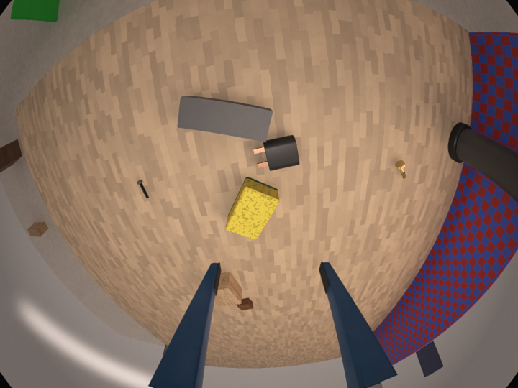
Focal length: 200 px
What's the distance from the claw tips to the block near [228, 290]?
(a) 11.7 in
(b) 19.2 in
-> (a)
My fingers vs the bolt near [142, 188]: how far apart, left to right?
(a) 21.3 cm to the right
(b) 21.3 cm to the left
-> (b)
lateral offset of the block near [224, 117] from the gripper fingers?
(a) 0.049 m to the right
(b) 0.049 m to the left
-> (b)
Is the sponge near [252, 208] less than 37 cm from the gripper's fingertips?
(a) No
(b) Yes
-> (b)
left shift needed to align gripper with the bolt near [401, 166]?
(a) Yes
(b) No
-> (b)
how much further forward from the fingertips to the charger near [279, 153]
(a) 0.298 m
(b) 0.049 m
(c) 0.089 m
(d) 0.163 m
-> (d)
